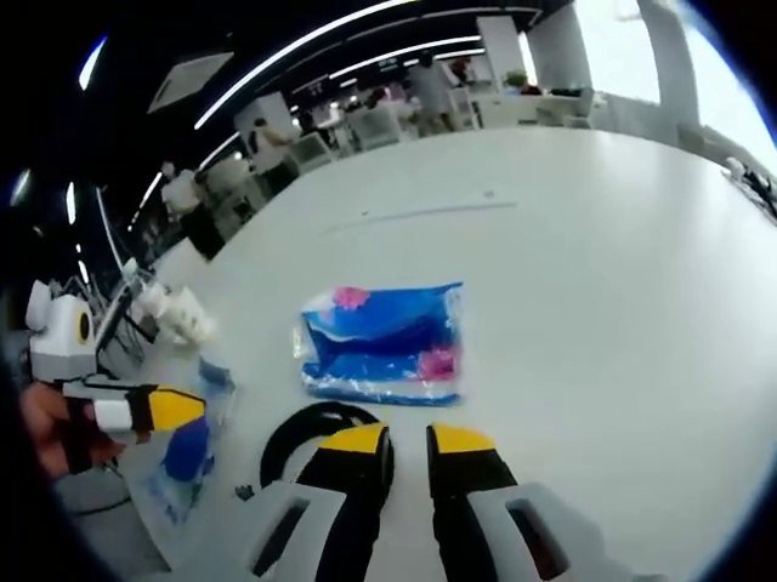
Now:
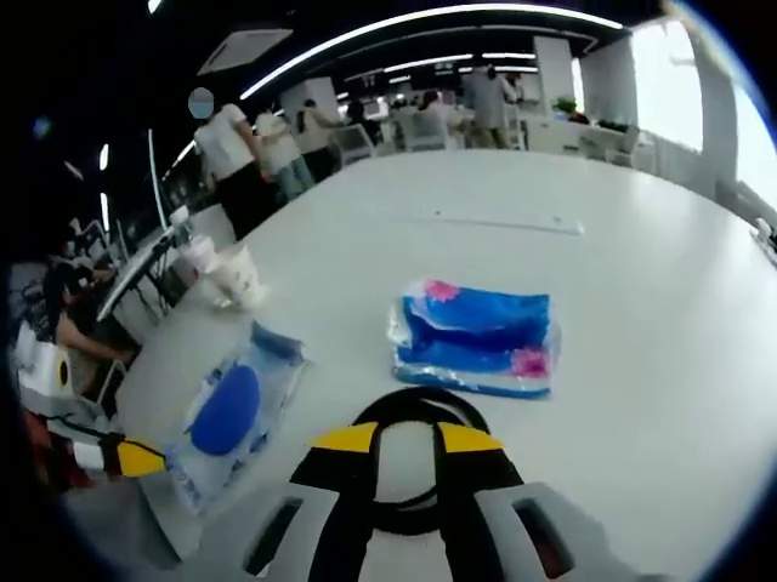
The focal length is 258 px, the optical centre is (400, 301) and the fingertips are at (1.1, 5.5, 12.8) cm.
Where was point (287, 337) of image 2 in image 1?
[219, 367]
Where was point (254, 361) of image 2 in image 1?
[201, 393]
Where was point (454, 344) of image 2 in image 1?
[359, 354]
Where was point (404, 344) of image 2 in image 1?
[311, 360]
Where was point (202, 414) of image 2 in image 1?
[170, 446]
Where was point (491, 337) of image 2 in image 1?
[394, 342]
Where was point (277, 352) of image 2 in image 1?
[216, 381]
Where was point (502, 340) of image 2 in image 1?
[406, 342]
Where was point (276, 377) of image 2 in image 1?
[215, 405]
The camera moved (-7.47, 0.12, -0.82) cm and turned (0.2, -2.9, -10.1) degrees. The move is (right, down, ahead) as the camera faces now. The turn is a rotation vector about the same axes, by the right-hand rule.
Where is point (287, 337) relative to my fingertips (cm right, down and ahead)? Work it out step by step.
Match in image 1: (219, 367)
Lens distortion: too large to triangulate
Depth: about 21.7 cm
Right of the camera: about -10.3 cm
Down from the camera: about 3.2 cm
Offset = (right, down, depth) - fingertips = (-10.3, 3.2, 21.7) - (1.1, 5.5, 12.8) = (-11.4, -2.3, 8.9) cm
Between the fingers? no
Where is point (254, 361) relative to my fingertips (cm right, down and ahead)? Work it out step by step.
Match in image 1: (201, 393)
Lens distortion: too large to triangulate
Depth: about 23.4 cm
Right of the camera: about -15.3 cm
Down from the camera: about 6.3 cm
Offset = (right, down, depth) - fingertips = (-15.3, 6.3, 23.4) - (1.1, 5.5, 12.8) = (-16.4, 0.8, 10.6) cm
Between the fingers? no
